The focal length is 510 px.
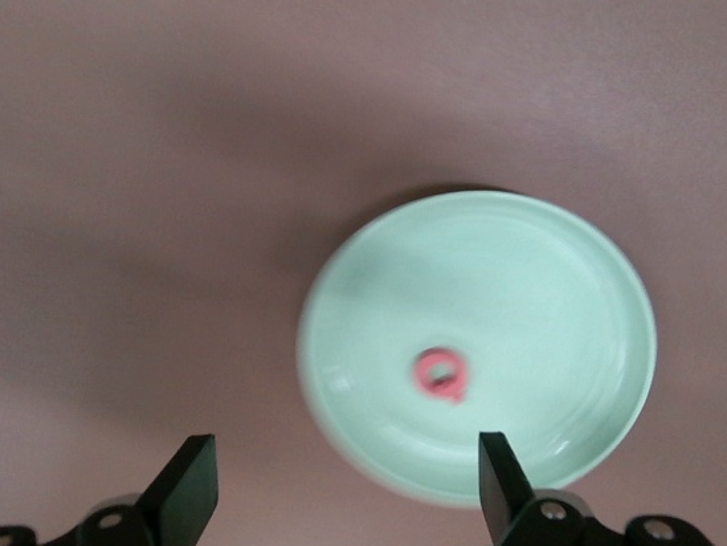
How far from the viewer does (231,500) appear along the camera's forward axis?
1.257 ft

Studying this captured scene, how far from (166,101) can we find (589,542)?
291 millimetres

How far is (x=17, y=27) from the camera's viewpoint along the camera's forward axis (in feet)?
0.951

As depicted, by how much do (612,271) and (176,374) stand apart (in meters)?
0.282

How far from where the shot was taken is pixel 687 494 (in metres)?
0.329

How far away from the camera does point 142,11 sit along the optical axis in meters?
0.278

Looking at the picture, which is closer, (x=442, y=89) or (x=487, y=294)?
(x=442, y=89)

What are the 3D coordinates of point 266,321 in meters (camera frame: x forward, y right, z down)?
(0.330, -0.061, 0.031)

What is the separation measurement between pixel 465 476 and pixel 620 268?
163mm

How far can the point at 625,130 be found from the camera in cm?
26.5

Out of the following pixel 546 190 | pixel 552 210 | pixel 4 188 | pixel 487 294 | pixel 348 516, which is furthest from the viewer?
pixel 348 516

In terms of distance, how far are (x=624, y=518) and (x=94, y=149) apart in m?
0.415

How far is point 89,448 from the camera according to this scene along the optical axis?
0.385 metres

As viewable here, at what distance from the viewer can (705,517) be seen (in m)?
0.333

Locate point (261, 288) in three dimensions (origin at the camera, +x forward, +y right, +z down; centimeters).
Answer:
(32.3, -6.3, 0.9)

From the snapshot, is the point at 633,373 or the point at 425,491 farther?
the point at 425,491

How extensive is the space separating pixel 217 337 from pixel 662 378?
28.0 centimetres

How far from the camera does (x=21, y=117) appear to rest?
12.09 inches

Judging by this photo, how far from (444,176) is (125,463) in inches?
12.23

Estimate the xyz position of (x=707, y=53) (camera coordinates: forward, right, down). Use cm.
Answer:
(24.8, 17.4, -11.1)

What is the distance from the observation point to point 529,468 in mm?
321

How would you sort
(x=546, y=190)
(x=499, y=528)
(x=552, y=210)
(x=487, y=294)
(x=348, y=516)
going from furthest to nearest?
(x=348, y=516)
(x=487, y=294)
(x=546, y=190)
(x=552, y=210)
(x=499, y=528)

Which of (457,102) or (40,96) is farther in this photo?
(40,96)
